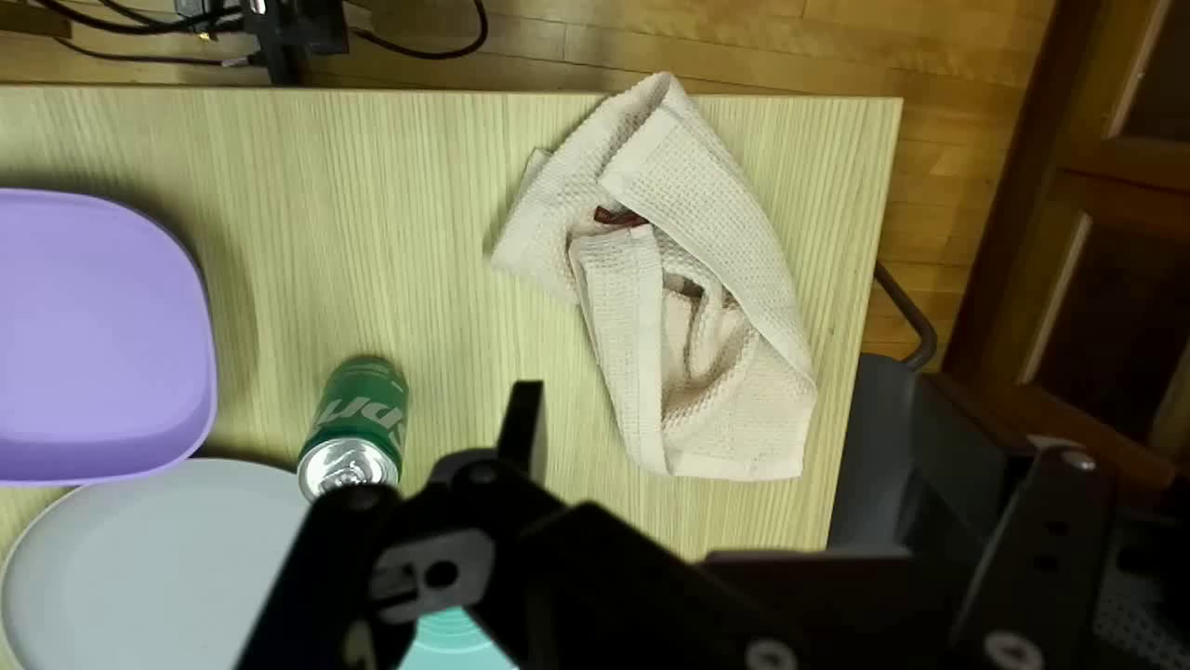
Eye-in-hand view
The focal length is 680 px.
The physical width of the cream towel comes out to 15.5 cm.
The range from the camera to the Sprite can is 38.2 cm.
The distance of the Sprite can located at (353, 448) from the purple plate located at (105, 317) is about 18.9 cm.
